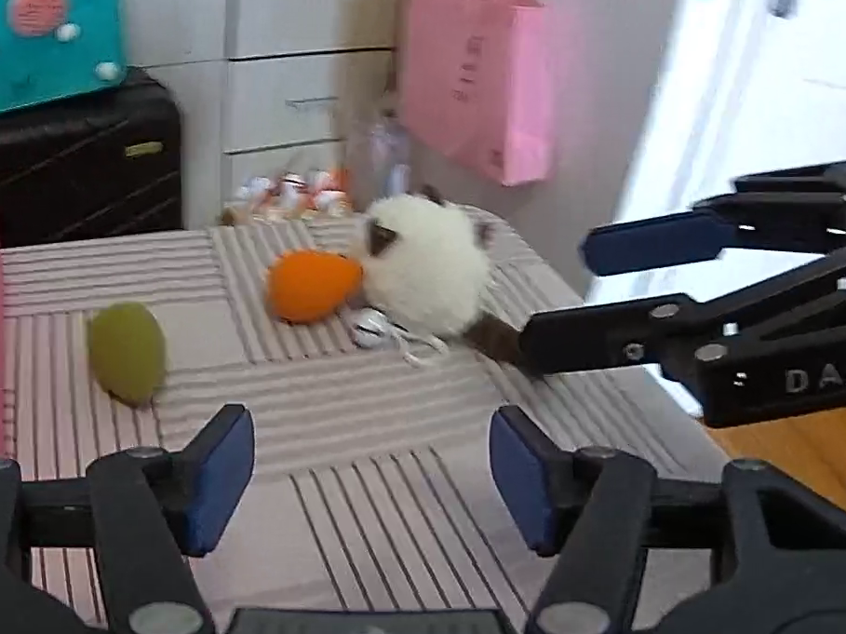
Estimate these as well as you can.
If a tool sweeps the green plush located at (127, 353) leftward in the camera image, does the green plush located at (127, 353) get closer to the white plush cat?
no
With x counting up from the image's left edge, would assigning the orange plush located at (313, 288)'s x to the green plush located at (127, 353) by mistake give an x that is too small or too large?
too large
